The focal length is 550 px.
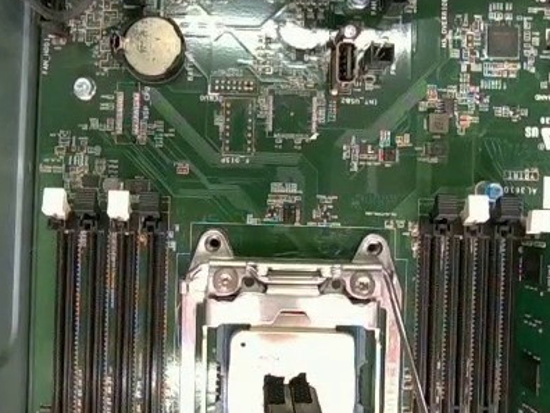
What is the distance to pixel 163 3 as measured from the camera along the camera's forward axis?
194 millimetres

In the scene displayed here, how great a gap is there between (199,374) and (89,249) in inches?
2.26

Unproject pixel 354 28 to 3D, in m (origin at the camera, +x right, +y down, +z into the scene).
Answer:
(0.027, -0.059, 0.185)

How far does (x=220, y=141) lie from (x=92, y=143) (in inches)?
1.77

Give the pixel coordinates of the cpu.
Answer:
(242, 378)

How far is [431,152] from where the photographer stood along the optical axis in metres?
0.20

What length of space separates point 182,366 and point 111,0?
0.13 m

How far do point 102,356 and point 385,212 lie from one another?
11.1 cm

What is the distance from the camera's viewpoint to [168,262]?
0.629ft

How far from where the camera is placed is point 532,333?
180mm

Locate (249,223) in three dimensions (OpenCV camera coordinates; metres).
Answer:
(-0.009, 0.006, 0.194)

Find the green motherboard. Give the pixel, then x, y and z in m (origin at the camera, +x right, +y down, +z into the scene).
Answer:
(277, 121), at (0.001, -0.030, 0.195)

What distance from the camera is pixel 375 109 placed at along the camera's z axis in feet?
0.65

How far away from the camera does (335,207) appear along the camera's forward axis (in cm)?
19.5

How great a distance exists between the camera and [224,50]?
19.5cm

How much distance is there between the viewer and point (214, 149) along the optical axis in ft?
0.64
